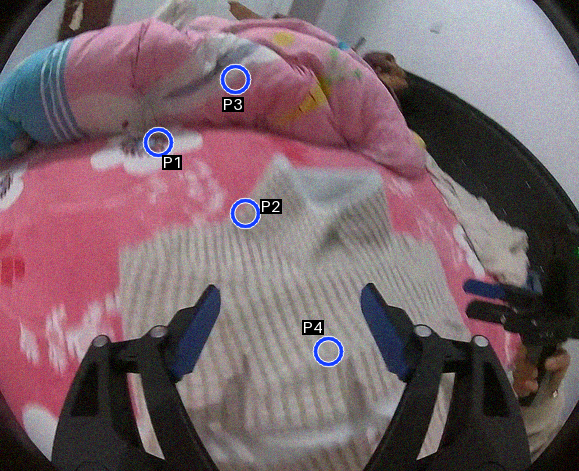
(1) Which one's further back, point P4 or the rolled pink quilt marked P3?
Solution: the rolled pink quilt marked P3
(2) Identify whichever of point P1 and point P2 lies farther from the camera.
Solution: point P1
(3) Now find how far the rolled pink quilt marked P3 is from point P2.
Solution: 36.2 cm
